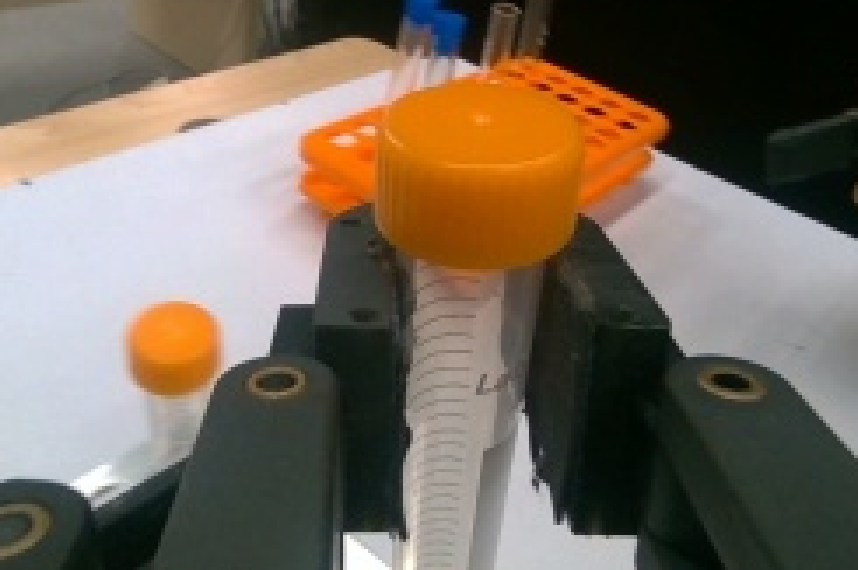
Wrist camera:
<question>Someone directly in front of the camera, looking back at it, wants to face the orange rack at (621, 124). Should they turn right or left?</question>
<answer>left</answer>
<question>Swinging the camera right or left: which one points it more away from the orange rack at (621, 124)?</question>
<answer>left</answer>
